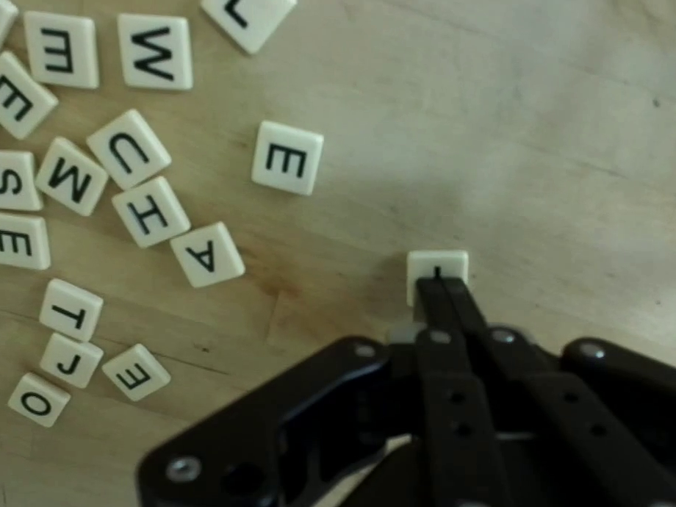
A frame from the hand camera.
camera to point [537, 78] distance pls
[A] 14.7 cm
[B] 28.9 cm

A

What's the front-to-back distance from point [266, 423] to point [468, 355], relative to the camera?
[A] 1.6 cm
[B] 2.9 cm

B

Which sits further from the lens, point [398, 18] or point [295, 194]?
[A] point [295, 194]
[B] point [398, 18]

A

